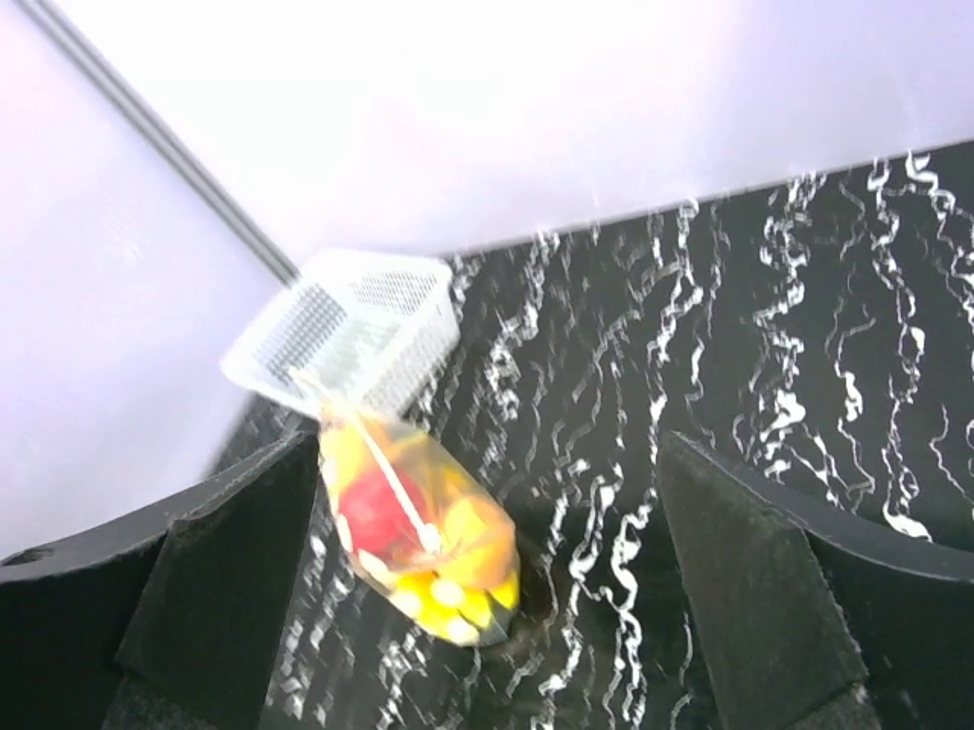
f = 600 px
**Question:** I want to know the distance between the gripper fingertips and the red fruit.
**Answer:** 0.371 m.

